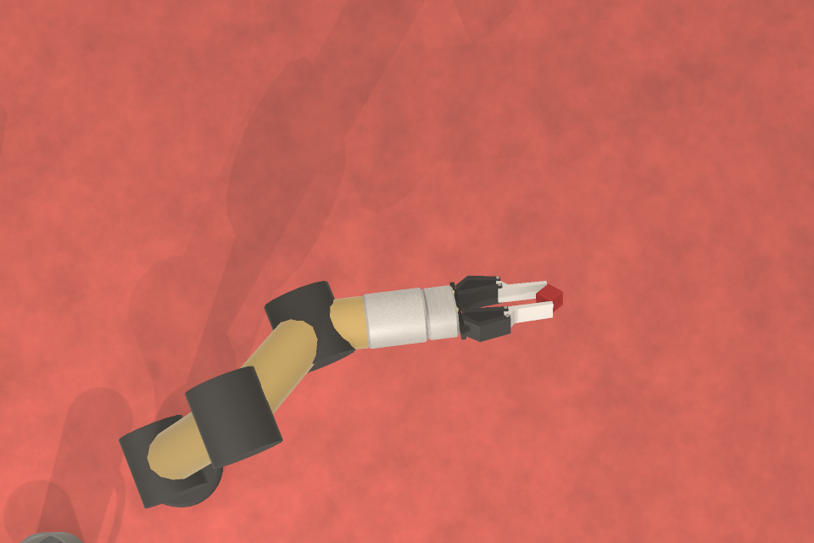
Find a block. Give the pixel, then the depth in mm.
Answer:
(550, 296), 1991 mm

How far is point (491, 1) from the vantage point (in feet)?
7.588

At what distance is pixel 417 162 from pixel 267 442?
2.000 ft

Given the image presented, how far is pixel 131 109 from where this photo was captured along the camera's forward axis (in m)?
2.284

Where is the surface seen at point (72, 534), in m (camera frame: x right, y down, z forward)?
(-0.461, 0.363, 2.185)

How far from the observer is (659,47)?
230.4 centimetres

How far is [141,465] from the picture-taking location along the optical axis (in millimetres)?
1986

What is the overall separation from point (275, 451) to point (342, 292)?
24.3cm

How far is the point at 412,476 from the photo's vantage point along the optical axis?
2206 mm

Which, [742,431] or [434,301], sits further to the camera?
[742,431]

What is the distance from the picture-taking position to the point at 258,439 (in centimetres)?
180.5

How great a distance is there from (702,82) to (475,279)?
0.521 metres

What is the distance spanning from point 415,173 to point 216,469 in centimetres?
50.4

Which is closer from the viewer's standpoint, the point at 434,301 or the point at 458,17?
the point at 434,301

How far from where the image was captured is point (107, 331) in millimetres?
2234

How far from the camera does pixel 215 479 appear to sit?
85.43 inches

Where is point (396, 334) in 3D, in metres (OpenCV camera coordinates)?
(-0.013, 0.078, 1.966)
